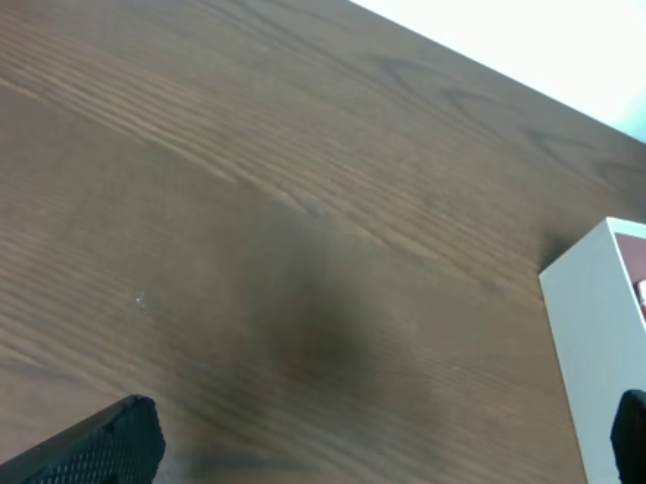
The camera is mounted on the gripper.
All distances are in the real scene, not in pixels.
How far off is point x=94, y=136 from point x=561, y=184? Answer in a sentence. The vector from point x=561, y=184 to point x=94, y=136 has a length of 458 millimetres.
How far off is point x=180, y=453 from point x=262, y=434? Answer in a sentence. The vector from point x=262, y=434 to point x=180, y=453 has a length of 47 millimetres.
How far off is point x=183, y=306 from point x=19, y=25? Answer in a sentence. The vector from point x=19, y=25 to point x=183, y=306 has a length of 305 millimetres.
